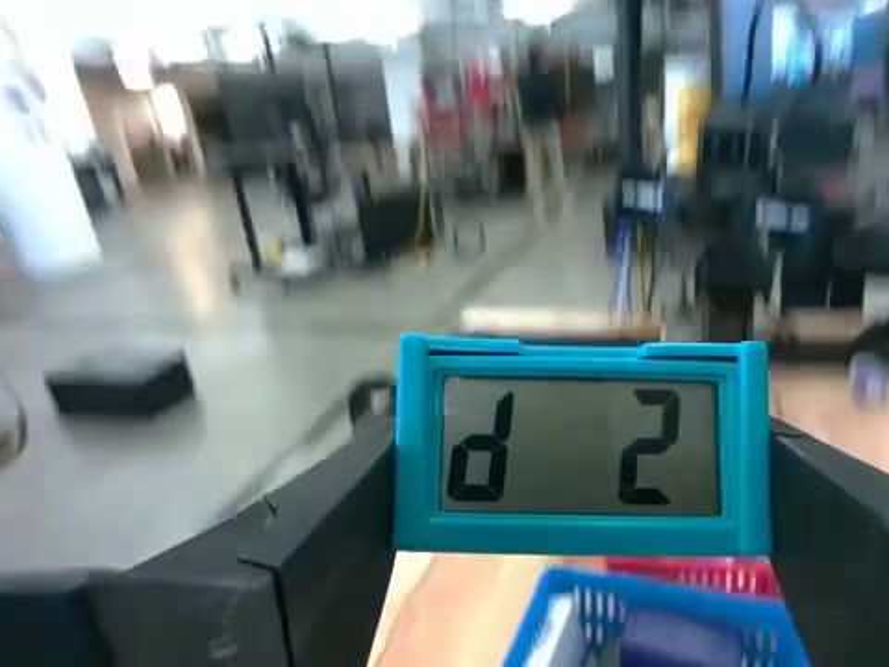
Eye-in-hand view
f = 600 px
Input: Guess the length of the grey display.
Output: Around 4.4 cm.
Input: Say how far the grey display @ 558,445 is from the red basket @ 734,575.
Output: Around 32.5 cm.
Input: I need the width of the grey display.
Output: Around 2.1 cm.
